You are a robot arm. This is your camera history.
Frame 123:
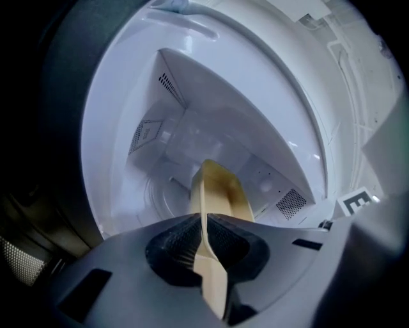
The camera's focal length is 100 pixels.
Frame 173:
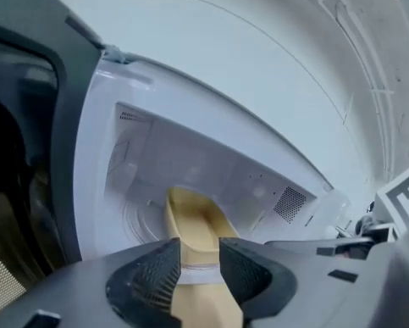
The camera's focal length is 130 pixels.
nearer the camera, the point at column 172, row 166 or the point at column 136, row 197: the point at column 136, row 197
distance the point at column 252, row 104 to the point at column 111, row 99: 100 mm
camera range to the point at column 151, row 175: 355 mm
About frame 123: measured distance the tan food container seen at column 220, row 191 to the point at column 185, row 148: 195 mm
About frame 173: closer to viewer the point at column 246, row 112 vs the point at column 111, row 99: the point at column 111, row 99
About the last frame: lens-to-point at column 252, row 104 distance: 92 mm
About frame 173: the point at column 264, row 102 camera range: 95 mm
